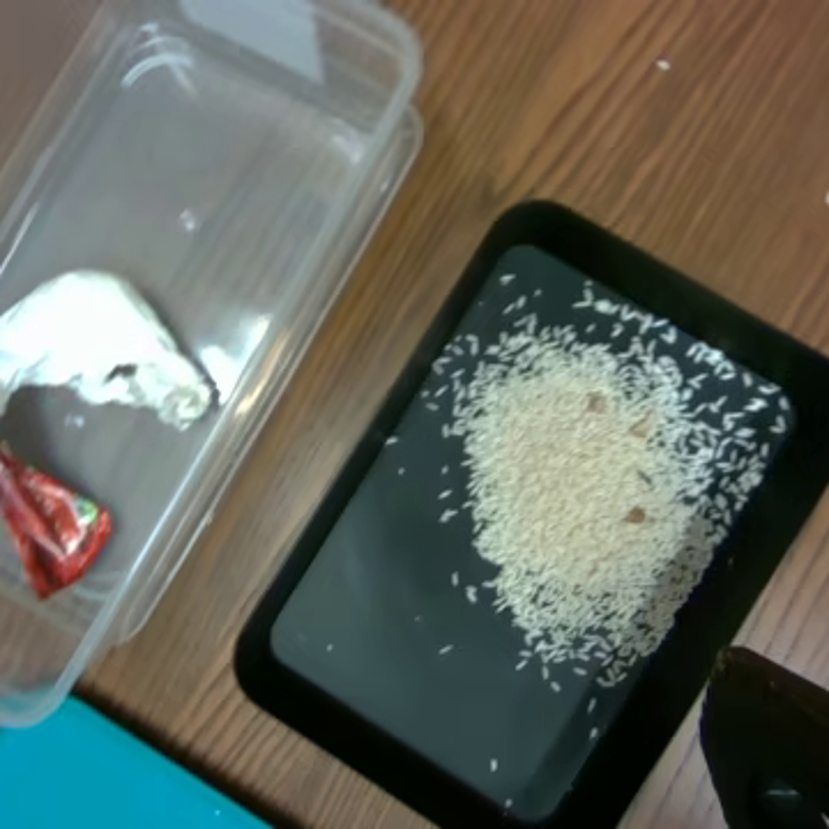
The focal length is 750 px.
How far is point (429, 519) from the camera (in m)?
0.38
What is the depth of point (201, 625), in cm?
39.0
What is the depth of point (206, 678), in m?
0.39
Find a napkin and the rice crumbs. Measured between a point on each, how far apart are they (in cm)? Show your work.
Napkin: at (97, 346), depth ~ 36.1 cm
Rice crumbs: at (604, 498), depth ~ 37.1 cm
Gap in the image plane ~ 25.9 cm
Depth gap = 37.1 - 36.1 = 1.0 cm
Straight-line distance = sqrt(gap in the image plane**2 + depth gap**2) = sqrt(25.9**2 + 1.0**2) = 25.9 cm
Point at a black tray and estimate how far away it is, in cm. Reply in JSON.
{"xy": [351, 625], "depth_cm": 38.1}
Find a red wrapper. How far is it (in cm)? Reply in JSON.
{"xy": [19, 473], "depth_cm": 36.4}
